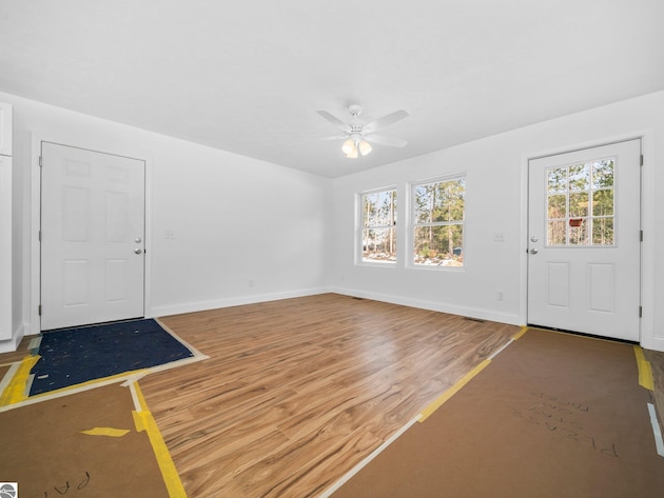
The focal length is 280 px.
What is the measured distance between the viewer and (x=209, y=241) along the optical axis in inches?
179

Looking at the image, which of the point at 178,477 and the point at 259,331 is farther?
the point at 259,331

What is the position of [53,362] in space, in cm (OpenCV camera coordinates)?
(-239, 97, 243)

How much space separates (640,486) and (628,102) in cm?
357

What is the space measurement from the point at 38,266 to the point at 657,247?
21.5 feet

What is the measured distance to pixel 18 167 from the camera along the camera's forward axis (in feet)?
10.1

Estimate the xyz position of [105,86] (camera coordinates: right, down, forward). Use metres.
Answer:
(-2.25, -1.61, 2.83)

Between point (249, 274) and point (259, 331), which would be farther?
point (249, 274)

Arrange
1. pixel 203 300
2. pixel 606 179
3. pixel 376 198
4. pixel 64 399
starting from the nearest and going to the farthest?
pixel 64 399, pixel 606 179, pixel 203 300, pixel 376 198

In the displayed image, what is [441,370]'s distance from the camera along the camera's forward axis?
2344mm

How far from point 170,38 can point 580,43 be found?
314cm

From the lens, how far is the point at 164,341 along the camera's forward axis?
2999mm

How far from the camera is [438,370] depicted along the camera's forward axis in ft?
7.69

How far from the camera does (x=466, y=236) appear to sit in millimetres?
4201

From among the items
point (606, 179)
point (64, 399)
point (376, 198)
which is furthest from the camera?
point (376, 198)

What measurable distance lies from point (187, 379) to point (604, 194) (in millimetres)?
4560

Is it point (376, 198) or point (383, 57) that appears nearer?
point (383, 57)

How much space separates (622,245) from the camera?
3.01 m

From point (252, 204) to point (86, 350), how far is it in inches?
121

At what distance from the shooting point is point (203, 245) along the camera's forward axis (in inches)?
177

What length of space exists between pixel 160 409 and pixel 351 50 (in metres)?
2.89

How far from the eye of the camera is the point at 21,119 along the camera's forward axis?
310cm

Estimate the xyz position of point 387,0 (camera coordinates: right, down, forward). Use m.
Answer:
(0.35, -1.60, 1.82)
